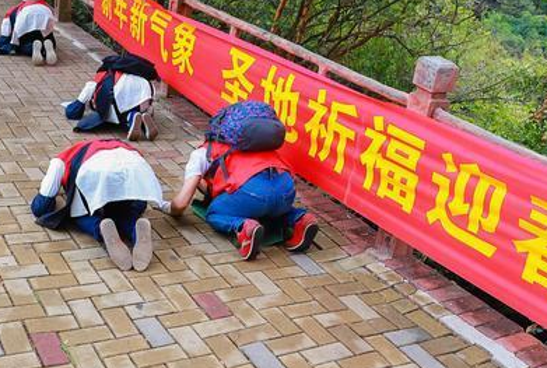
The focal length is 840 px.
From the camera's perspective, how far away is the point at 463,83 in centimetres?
1208

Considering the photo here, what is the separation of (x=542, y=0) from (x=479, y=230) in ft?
11.8

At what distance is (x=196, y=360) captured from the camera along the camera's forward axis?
4074 mm

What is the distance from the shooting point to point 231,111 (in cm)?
540

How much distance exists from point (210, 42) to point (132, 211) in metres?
2.61

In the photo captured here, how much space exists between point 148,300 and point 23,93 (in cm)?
406

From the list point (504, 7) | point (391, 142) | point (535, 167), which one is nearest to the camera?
point (535, 167)

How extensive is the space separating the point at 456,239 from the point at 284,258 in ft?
3.66

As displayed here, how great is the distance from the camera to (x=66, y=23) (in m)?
11.4

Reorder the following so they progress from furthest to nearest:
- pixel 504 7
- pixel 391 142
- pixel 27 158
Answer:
pixel 504 7
pixel 27 158
pixel 391 142

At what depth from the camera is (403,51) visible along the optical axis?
1135cm

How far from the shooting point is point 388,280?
16.9ft

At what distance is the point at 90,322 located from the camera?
4287 mm

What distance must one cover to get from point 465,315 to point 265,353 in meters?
1.28

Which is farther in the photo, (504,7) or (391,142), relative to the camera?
(504,7)

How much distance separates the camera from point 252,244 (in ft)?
16.5

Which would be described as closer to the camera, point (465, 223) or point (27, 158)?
point (465, 223)

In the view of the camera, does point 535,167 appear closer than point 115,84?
Yes

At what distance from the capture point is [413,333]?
15.0 ft

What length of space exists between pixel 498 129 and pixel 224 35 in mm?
4098

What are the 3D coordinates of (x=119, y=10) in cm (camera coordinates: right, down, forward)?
(-170, -192, 935)

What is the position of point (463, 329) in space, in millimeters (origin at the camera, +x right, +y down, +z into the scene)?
(1054, 806, 4645)

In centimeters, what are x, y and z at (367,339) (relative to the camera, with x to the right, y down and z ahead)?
(50, 82, 446)
